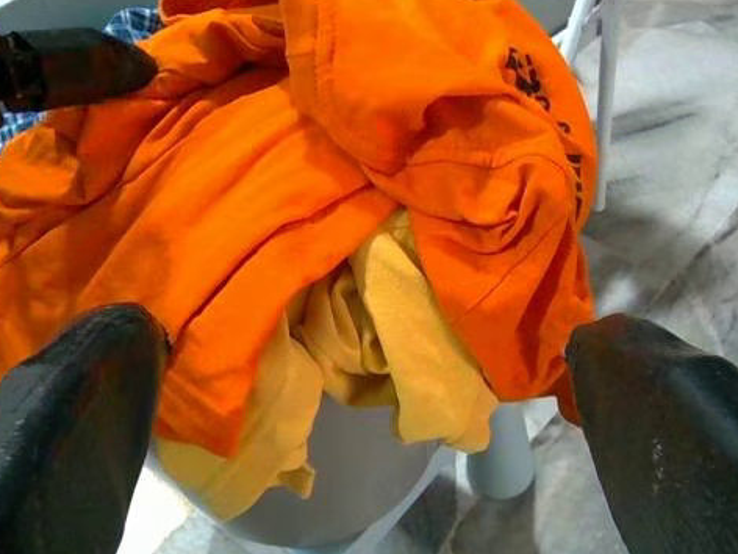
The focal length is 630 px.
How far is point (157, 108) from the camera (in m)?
0.29
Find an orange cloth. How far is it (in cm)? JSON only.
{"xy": [326, 94], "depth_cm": 24.6}
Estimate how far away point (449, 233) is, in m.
0.25
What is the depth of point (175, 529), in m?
0.85
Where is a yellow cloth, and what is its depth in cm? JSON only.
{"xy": [371, 341], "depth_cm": 26.1}
